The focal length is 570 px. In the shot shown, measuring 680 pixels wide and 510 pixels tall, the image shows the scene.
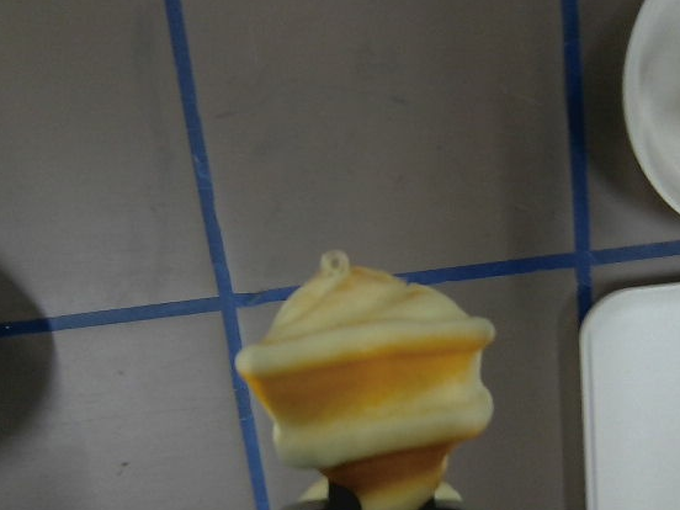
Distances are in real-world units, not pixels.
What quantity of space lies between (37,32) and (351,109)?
0.652 feet

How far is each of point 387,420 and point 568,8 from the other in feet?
1.048

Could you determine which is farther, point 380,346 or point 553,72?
point 553,72

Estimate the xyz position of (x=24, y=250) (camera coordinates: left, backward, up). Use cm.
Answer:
(21.0, -37.6, 0.3)

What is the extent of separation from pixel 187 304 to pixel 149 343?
0.039 m

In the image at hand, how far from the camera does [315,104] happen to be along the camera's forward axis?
36.0 cm

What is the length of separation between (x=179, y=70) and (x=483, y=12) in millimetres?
190

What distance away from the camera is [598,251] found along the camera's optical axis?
379mm

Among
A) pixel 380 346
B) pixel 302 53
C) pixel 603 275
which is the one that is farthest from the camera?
pixel 603 275

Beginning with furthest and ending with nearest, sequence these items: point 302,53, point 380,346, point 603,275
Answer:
point 603,275, point 302,53, point 380,346

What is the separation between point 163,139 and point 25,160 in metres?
0.091

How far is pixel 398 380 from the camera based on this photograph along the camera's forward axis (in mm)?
125

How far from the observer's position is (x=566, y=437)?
0.404 meters

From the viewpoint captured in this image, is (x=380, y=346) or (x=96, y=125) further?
(x=96, y=125)

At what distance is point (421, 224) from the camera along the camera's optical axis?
37.5 cm

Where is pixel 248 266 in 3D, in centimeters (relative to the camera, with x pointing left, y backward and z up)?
(6.1, -37.9, -0.8)

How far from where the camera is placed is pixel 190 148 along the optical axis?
36.4 centimetres

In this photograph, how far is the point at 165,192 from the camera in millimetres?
370

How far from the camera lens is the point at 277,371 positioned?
0.406ft

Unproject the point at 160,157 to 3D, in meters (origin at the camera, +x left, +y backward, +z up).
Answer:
(0.115, -0.365, 0.063)

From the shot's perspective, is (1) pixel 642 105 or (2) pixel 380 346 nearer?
(2) pixel 380 346

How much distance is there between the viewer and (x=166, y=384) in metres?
0.395

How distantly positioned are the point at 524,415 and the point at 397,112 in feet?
0.747
